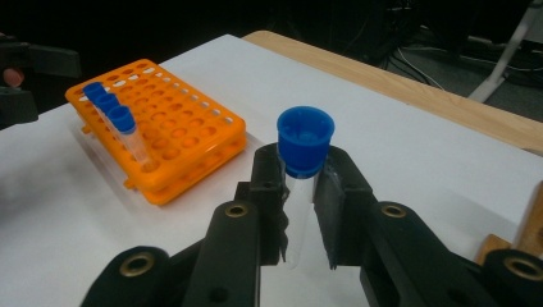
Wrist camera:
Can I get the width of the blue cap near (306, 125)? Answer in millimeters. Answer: 13
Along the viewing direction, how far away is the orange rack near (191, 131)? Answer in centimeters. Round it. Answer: 30
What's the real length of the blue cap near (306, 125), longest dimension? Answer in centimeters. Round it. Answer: 2
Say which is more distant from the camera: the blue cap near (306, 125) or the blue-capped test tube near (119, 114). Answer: blue-capped test tube
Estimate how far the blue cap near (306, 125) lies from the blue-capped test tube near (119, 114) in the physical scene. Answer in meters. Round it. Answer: 0.19
